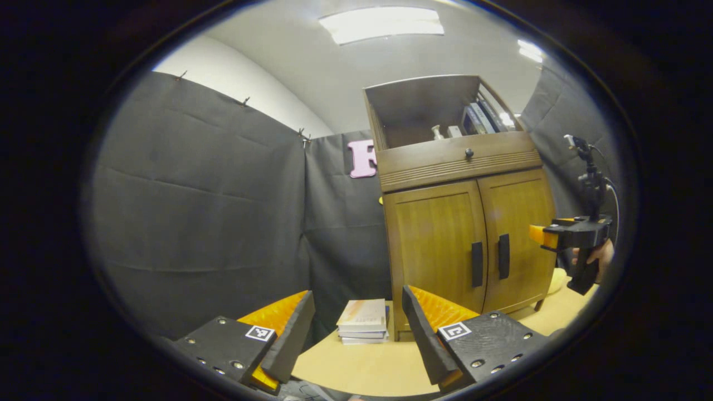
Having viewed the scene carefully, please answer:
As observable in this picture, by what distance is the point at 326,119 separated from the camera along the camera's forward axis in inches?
108.74

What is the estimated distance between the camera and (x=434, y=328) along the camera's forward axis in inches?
2.90

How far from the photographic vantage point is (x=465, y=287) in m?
0.394

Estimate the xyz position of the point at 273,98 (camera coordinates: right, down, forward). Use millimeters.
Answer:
(-967, -1408, 1599)

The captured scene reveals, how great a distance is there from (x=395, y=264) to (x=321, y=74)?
261.4 cm

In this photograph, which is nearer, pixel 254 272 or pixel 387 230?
pixel 387 230

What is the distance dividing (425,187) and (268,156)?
106.0 cm

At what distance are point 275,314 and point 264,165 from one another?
1168 millimetres

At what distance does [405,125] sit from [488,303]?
1.116m

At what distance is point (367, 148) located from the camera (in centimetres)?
135.1

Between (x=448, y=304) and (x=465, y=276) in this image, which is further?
(x=465, y=276)

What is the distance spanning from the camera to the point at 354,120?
9.116 ft

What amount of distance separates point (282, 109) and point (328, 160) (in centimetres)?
111.2

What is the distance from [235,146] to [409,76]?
2314mm

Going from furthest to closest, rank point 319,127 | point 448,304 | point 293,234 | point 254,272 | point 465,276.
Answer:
point 319,127
point 293,234
point 254,272
point 465,276
point 448,304

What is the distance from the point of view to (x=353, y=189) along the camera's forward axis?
1288 mm

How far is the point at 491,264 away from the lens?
38.0 centimetres

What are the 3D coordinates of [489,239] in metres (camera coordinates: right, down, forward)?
(0.385, 0.115, 0.397)

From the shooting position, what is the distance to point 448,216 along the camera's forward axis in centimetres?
46.7

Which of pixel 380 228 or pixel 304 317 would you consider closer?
pixel 304 317

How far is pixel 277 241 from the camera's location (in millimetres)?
983

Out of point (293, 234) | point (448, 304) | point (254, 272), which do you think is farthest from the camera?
point (293, 234)

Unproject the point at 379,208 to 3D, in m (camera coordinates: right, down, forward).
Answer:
(0.164, 0.037, 1.207)
